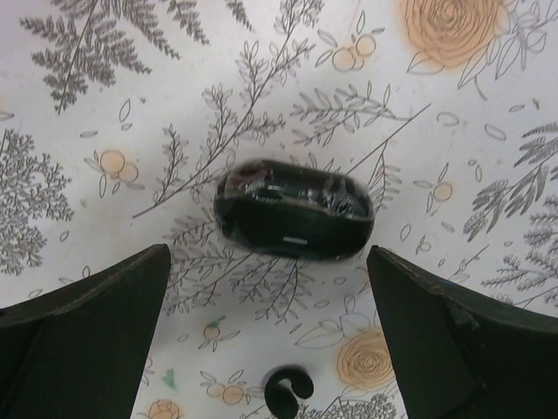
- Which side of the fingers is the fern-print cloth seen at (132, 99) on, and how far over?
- left: 5.5 centimeters
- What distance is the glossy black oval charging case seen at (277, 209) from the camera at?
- 13.0 centimeters
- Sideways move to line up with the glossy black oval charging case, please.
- right: 0.3 centimeters
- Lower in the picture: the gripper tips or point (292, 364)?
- point (292, 364)
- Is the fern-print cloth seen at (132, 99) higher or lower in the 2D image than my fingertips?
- higher
